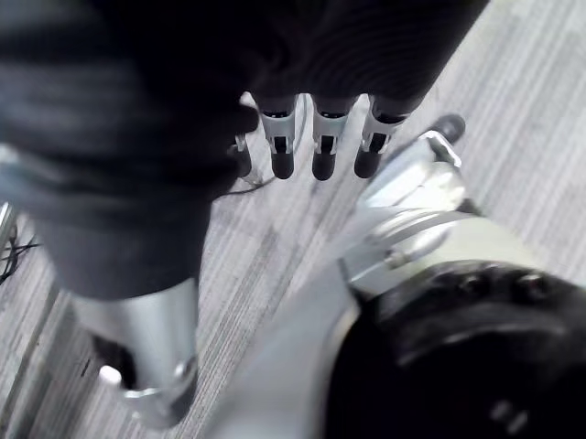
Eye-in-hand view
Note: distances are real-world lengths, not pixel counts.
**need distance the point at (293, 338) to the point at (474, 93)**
23.8 inches.

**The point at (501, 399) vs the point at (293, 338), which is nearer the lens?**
The point at (501, 399).

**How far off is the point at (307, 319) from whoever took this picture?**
7.2 inches.

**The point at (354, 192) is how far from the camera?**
22.3 inches.

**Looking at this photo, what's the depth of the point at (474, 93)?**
20.9 inches.

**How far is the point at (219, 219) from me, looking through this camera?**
25.1 inches.

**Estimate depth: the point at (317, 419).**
5.2 inches.

